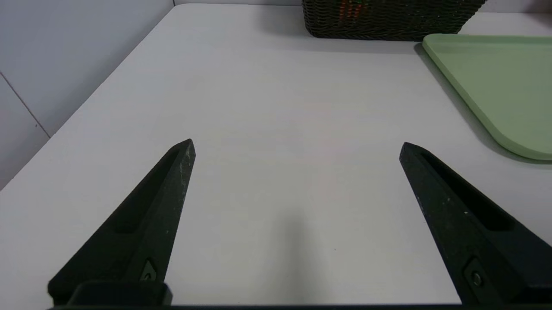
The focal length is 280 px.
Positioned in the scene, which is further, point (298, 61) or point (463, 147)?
point (298, 61)

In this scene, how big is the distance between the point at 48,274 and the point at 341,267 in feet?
0.605

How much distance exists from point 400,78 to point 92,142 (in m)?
0.356

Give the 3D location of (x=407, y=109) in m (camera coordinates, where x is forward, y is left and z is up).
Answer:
(0.303, -0.144, 0.052)

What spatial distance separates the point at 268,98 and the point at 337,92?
0.269 feet

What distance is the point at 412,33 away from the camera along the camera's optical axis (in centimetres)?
42.9

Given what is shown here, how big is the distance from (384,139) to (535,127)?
0.526ft

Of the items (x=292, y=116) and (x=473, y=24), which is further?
(x=473, y=24)

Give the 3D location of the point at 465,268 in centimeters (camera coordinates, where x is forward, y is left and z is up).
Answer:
(8.0, -5.6, -3.3)

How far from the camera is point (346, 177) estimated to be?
23.2cm

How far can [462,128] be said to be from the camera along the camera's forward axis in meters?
0.280

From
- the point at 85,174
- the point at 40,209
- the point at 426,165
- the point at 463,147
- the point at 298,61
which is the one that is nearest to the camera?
the point at 426,165

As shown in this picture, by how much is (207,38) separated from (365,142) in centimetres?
31.3

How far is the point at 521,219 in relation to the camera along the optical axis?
20.3 centimetres

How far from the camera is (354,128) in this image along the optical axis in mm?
279

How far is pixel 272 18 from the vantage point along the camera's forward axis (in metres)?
0.505

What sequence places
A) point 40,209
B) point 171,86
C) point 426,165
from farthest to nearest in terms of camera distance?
point 171,86
point 40,209
point 426,165

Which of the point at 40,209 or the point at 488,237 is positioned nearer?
the point at 488,237

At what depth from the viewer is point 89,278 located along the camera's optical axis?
0.199ft

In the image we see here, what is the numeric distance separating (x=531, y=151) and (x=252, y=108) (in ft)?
0.856

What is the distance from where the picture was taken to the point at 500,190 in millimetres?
223

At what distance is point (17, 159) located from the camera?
25.5 centimetres

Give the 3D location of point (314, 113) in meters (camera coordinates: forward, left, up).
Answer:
(0.298, -0.041, 0.047)
